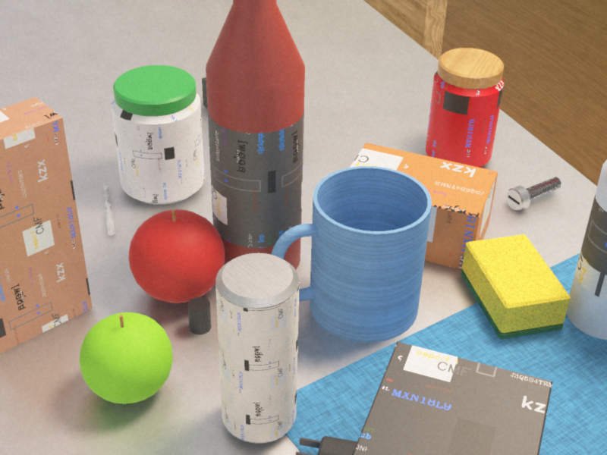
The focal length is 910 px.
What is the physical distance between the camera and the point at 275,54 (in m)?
0.67

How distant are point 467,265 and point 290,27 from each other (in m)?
0.54

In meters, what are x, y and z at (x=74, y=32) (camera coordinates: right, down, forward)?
(-0.293, -0.250, 1.172)

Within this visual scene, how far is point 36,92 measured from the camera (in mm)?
1043

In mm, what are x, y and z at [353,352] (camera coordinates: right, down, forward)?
(40, 98, 717)

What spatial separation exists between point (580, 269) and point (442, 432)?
38.0cm

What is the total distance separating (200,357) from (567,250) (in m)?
0.35

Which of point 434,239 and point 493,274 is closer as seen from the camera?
point 493,274

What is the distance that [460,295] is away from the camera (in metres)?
0.77

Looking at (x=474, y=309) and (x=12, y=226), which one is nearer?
(x=12, y=226)

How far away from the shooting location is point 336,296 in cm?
70.7

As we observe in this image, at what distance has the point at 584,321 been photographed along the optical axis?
0.73 m

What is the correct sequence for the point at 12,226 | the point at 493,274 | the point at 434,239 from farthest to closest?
1. the point at 434,239
2. the point at 493,274
3. the point at 12,226

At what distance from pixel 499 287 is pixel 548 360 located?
0.222 ft

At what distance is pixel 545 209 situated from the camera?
2.879ft

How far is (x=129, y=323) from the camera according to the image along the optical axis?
0.65 metres

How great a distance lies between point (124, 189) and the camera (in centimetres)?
87.5

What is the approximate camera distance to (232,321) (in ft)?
1.88

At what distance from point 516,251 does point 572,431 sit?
6.56 inches

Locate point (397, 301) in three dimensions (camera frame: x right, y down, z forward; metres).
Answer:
(0.073, 0.057, 0.707)

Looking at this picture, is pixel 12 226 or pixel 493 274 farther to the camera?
pixel 493 274

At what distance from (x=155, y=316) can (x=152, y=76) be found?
233 millimetres

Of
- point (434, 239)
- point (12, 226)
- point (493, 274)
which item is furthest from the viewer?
point (434, 239)
